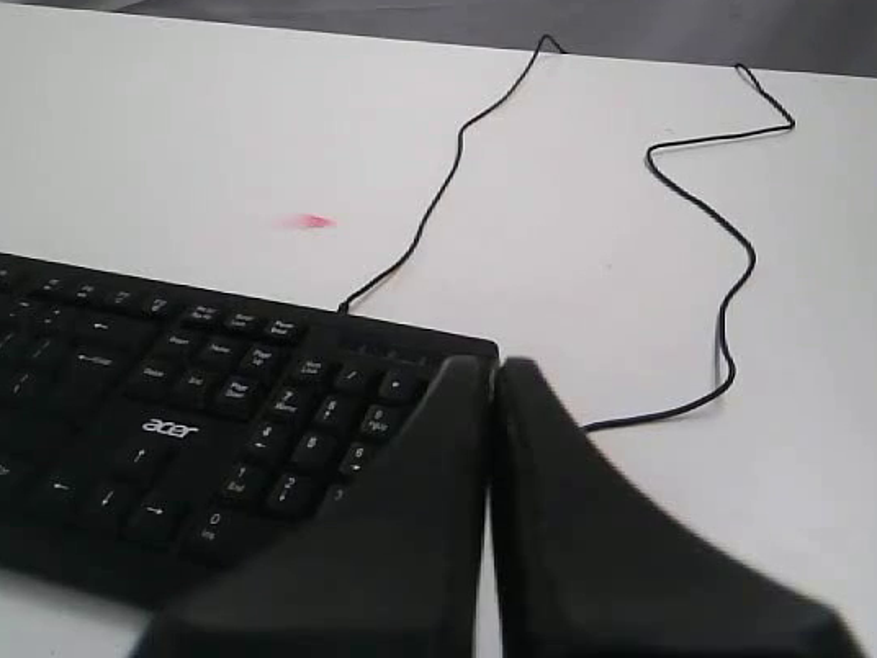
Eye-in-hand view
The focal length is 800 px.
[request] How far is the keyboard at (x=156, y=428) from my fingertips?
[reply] 23.7 cm
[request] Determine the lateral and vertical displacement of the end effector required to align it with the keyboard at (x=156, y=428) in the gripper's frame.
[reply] left 12.5 cm; down 10.8 cm
